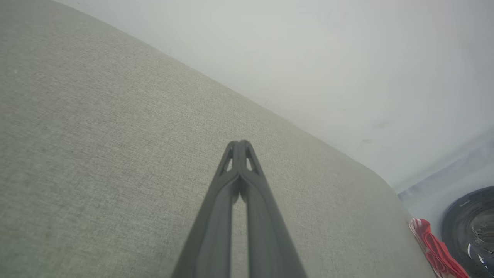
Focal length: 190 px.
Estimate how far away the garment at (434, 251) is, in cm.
39.6
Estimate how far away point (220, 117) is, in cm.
32.2
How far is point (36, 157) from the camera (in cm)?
14.4
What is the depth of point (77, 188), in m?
0.15
